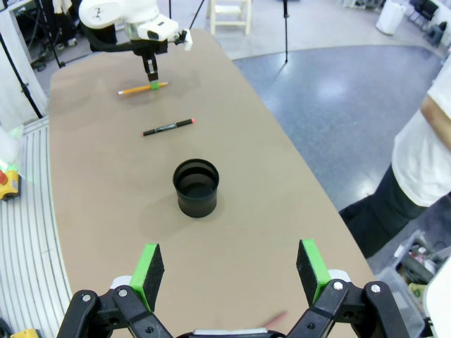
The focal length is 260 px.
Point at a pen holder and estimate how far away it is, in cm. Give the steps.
Pixel: (196, 176)
Edges: (195, 159), (195, 217)
Apparent size = 217 - 159 = 58 px
Actual size ≈ 11.5 cm
Distance = focal length · actual size / apparent size = 260 · 11.5 / 58 = 51.6 cm
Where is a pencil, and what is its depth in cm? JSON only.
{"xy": [138, 89], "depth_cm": 68.0}
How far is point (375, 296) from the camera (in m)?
0.08
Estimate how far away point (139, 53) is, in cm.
55.1
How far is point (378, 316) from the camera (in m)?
0.07
